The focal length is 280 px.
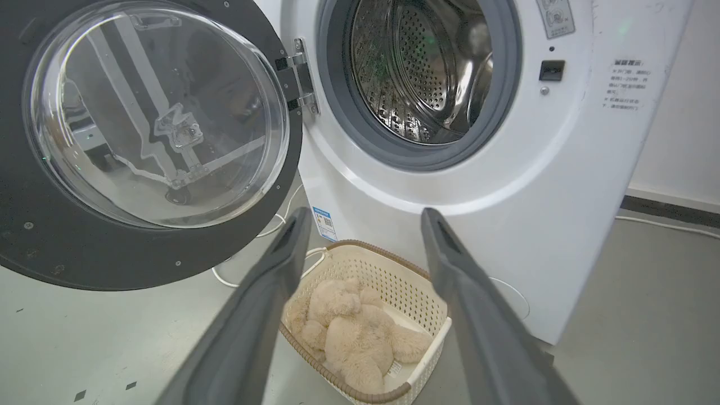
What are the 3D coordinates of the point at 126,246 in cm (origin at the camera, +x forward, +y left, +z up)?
(36.2, 31.4, -6.4)

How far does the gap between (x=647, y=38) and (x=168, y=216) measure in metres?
0.59

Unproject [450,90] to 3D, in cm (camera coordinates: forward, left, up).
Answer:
(72.5, -23.9, 28.5)

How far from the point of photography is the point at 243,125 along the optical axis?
1.559 feet

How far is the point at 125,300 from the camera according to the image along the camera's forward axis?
77.5 cm

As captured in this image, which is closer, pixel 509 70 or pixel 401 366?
pixel 509 70

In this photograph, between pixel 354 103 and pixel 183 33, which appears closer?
pixel 183 33

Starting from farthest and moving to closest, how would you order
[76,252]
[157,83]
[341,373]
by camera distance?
[341,373] → [157,83] → [76,252]

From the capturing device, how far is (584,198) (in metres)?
0.32

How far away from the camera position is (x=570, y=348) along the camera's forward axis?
49.0 cm

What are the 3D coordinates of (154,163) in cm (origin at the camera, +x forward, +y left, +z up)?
(39.6, 29.8, 5.2)

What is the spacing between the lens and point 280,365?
0.55 metres

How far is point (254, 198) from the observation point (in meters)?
0.51

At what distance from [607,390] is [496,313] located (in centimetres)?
59.1

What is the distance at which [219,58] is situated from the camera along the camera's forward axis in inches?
16.53

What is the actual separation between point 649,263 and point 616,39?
63.1 centimetres

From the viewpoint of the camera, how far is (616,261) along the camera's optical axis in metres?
0.62

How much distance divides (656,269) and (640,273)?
1.61 inches

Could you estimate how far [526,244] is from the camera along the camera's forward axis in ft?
1.31

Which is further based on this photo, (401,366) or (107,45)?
(401,366)

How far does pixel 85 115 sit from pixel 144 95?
0.235 feet

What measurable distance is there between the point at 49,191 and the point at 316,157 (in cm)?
42.7

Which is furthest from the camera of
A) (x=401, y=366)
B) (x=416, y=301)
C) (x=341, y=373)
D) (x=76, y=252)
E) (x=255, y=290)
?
(x=416, y=301)
